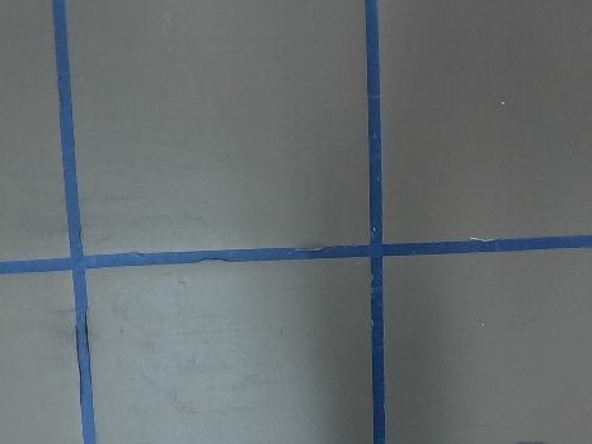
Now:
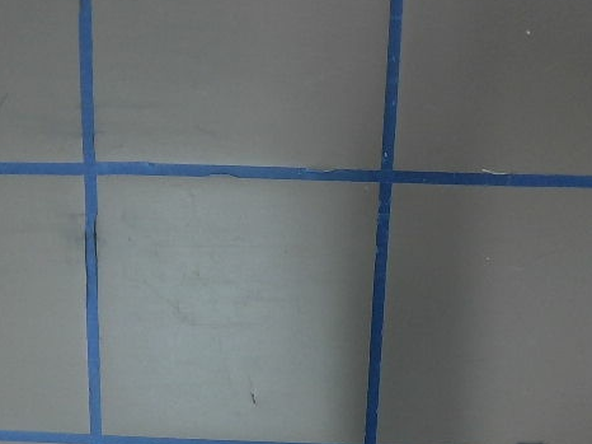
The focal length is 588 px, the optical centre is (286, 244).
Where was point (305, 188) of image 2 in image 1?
[297, 268]
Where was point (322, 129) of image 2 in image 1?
[309, 208]
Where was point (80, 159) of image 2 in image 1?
[67, 254]
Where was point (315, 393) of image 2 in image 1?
out of view
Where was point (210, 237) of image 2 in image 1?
[204, 323]
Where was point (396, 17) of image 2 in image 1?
[374, 96]
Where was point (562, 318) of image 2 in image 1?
[561, 378]
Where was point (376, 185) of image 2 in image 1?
[367, 259]
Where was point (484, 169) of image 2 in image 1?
[472, 237]
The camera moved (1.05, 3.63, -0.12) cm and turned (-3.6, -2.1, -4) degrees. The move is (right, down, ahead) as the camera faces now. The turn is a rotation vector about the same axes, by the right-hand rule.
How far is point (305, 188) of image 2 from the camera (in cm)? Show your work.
In image 1: (297, 268)
Lens distortion: small
Without the rotation = (297, 268) rotated by (3.6, 2.1, 4) degrees = (318, 233)
Parallax in y = 233 - 188 = 45 px
Pixels from centre = 233 - 244 = -11 px
Depth = (focal length * move down - pixels from centre * move ahead) / parallax = (588 * 3.63 - (-11) * (-0.12)) / 45 = (2134.44 - 1.32) / 45 = 2133.12 / 45 = 47.4 cm
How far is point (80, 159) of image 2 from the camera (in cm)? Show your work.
In image 1: (67, 254)
Lens distortion: small
Without the rotation = (67, 254) rotated by (3.6, 2.1, 4) degrees = (92, 203)
Parallax in y = 203 - 159 = 44 px
Pixels from centre = 203 - 244 = -41 px
Depth = (focal length * move down - pixels from centre * move ahead) / parallax = (588 * 3.63 - (-41) * (-0.12)) / 44 = (2134.44 - 4.92) / 44 = 2129.52 / 44 = 48.4 cm
